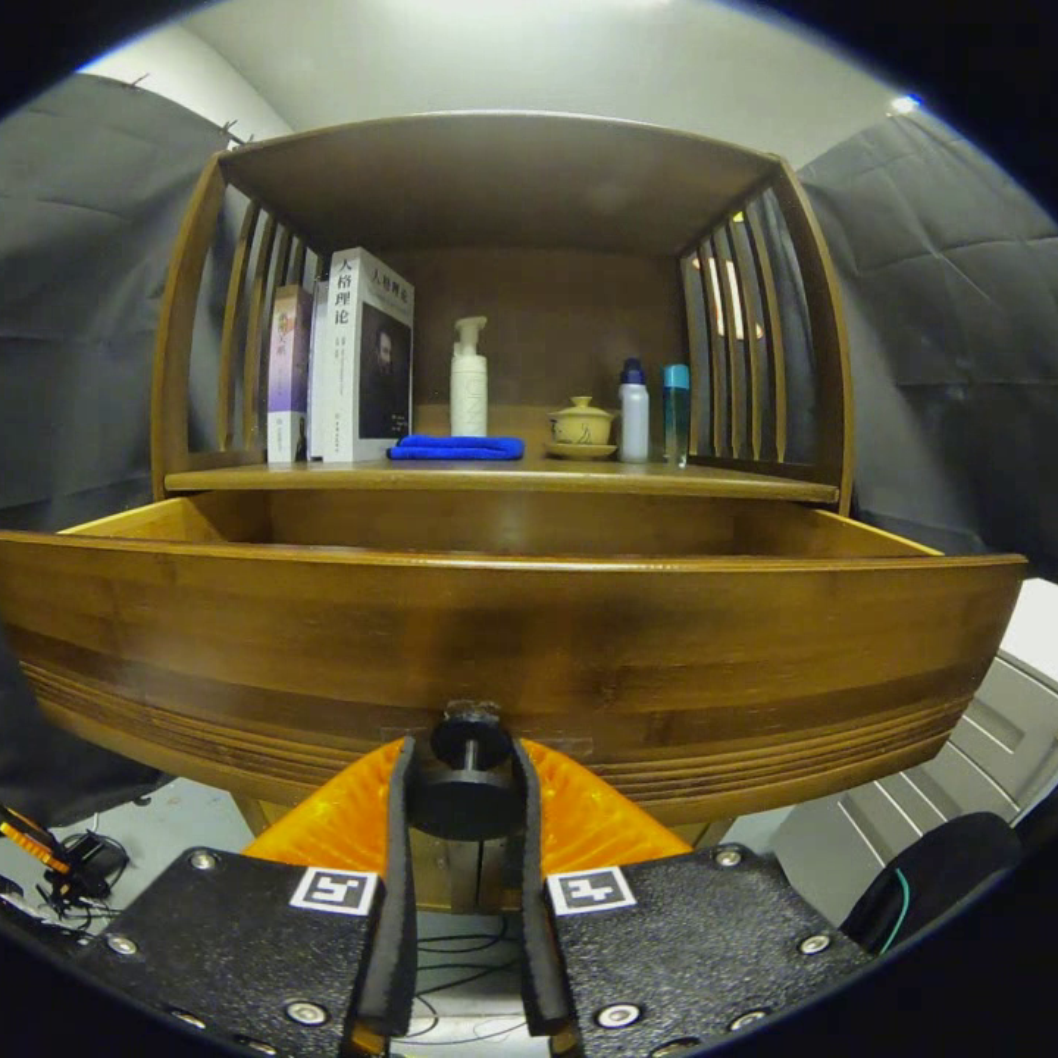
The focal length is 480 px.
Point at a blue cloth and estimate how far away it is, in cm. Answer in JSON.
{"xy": [415, 445], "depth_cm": 51.9}
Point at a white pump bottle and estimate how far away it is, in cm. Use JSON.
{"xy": [468, 365], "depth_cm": 52.8}
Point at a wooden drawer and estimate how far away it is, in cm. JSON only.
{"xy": [728, 644], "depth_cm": 14.3}
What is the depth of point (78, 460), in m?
0.72
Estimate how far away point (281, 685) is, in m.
0.16
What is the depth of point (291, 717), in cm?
16.7
